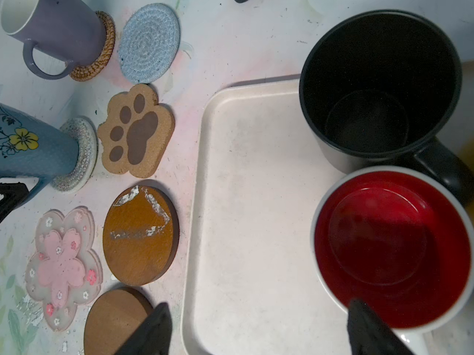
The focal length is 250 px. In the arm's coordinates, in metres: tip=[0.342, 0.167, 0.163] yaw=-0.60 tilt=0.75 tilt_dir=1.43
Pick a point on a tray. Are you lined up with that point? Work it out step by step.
Tray: pixel (242, 208)
Spot straight below the gripper: (314, 260)
Offset right in the picture ≈ -0.072 m
Offset up in the picture ≈ 0.045 m
Picture right, in the arm's axes = (cos(yaw), sin(yaw)) = (cos(-0.60), sin(-0.60)) = (0.825, -0.565)
Picture up, in the arm's axes = (-sin(yaw), cos(yaw)) = (0.565, 0.825)
Move = offset right × picture right + offset up × picture up = -0.072 × (0.825, -0.565) + 0.045 × (0.565, 0.825) = (-0.034, 0.078) m
Target = tip + move = (0.342, 0.167) + (-0.034, 0.078) = (0.308, 0.245) m
Distance to move = √((-0.034)² + 0.078²) = 0.085 m
Lined up (within 0.02 m)? 0.085 ≥ 0.02, so no
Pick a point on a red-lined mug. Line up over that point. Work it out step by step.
Red-lined mug: pixel (391, 242)
Spot straight below the gripper: (314, 260)
Offset right in the picture ≈ 0.064 m
Offset up in the picture ≈ 0.017 m
Picture right, in the arm's axes = (cos(yaw), sin(yaw)) = (cos(-0.60), sin(-0.60)) = (0.825, -0.565)
Picture up, in the arm's axes = (-sin(yaw), cos(yaw)) = (0.565, 0.825)
Move = offset right × picture right + offset up × picture up = 0.064 × (0.825, -0.565) + 0.017 × (0.565, 0.825) = (0.062, -0.022) m
Target = tip + move = (0.342, 0.167) + (0.062, -0.022) = (0.404, 0.145) m
Distance to move = √(0.062² + (-0.022)²) = 0.066 m
Lined up to begin with (within 0.02 m)? 0.066 ≥ 0.02, so no
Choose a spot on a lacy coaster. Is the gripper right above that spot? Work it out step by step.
Lacy coaster: pixel (84, 154)
Spot straight below the gripper: (314, 260)
Offset right in the picture ≈ -0.322 m
Offset up in the picture ≈ 0.123 m
Picture right, in the arm's axes = (cos(yaw), sin(yaw)) = (cos(-0.60), sin(-0.60)) = (0.825, -0.565)
Picture up, in the arm's axes = (-sin(yaw), cos(yaw)) = (0.565, 0.825)
Move = offset right × picture right + offset up × picture up = -0.322 × (0.825, -0.565) + 0.123 × (0.565, 0.825) = (-0.196, 0.283) m
Target = tip + move = (0.342, 0.167) + (-0.196, 0.283) = (0.146, 0.450) m
Distance to move = √((-0.196)² + 0.283²) = 0.344 m
Lined up (within 0.02 m)? 0.344 ≥ 0.02, so no
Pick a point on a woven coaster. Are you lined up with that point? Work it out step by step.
Woven coaster: pixel (108, 48)
Spot straight below the gripper: (314, 260)
Offset right in the picture ≈ -0.291 m
Offset up in the picture ≈ 0.272 m
Picture right, in the arm's axes = (cos(yaw), sin(yaw)) = (cos(-0.60), sin(-0.60)) = (0.825, -0.565)
Picture up, in the arm's axes = (-sin(yaw), cos(yaw)) = (0.565, 0.825)
Move = offset right × picture right + offset up × picture up = -0.291 × (0.825, -0.565) + 0.272 × (0.565, 0.825) = (-0.086, 0.389) m
Target = tip + move = (0.342, 0.167) + (-0.086, 0.389) = (0.256, 0.556) m
Distance to move = √((-0.086)² + 0.389²) = 0.398 m
Lined up (within 0.02 m)? 0.398 ≥ 0.02, so no
